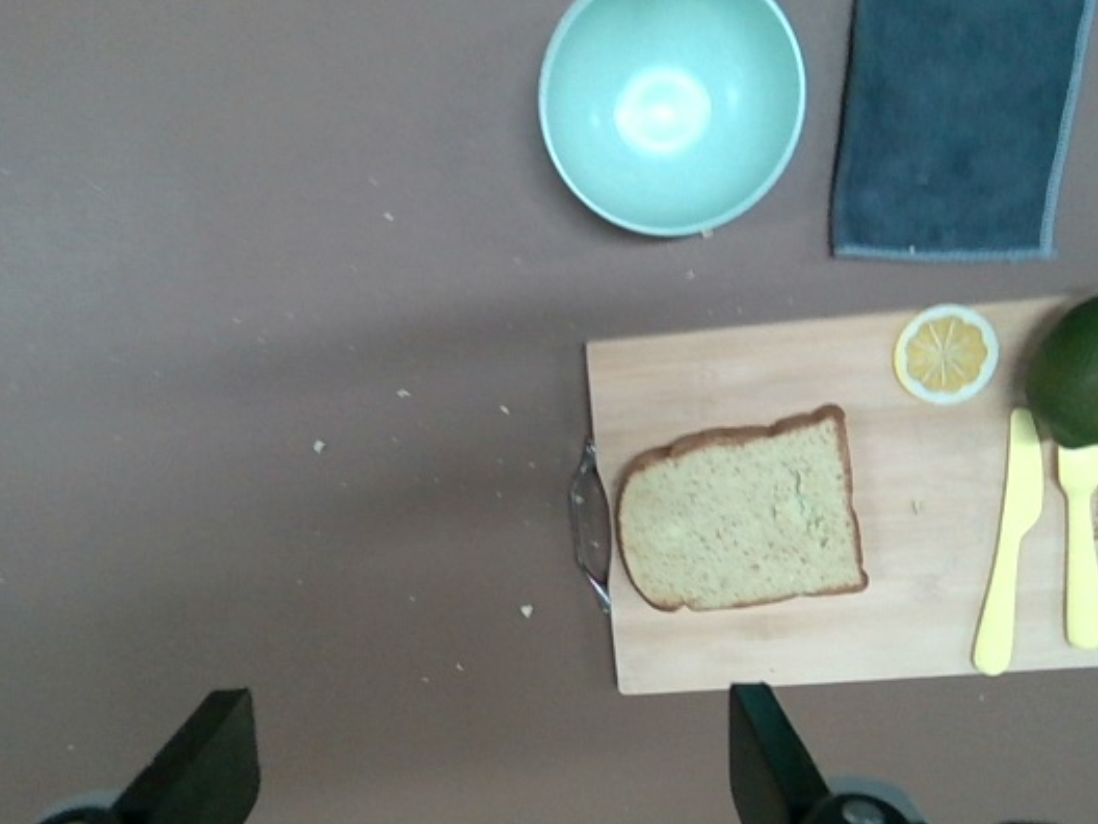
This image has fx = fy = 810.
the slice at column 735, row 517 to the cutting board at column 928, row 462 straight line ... 12.2 centimetres.
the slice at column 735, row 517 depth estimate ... 48.2 centimetres.
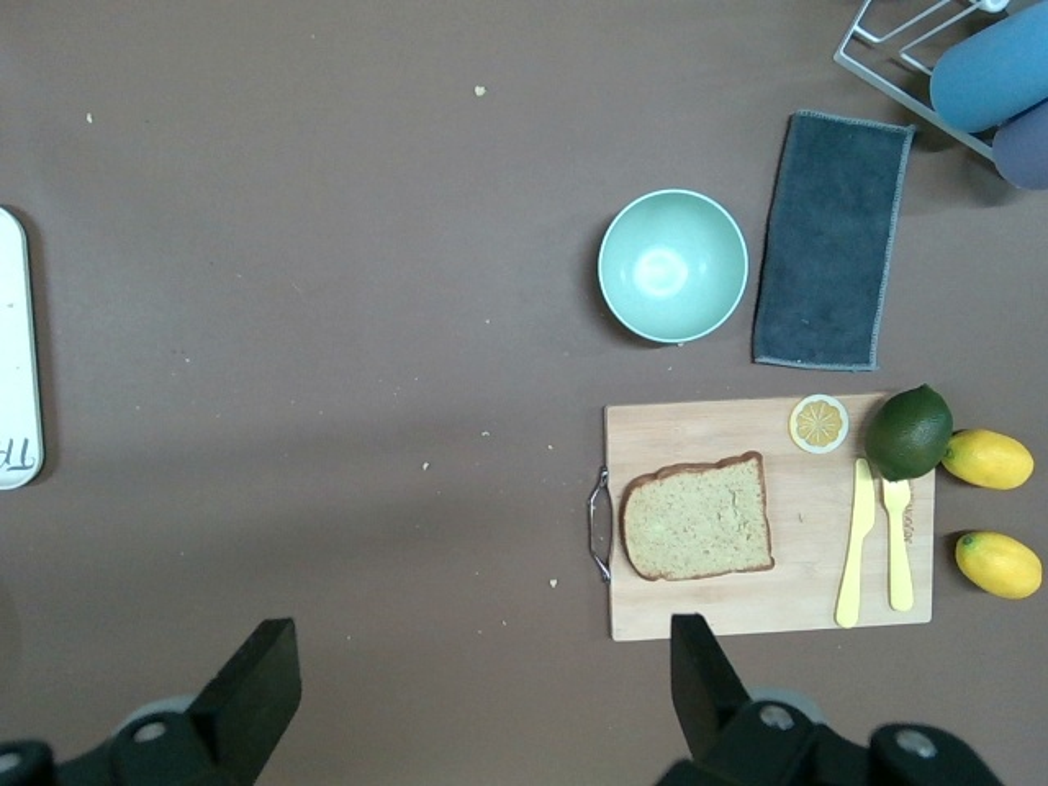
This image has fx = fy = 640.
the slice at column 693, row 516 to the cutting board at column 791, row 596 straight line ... 13.2 centimetres.
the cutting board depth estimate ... 63.1 centimetres.
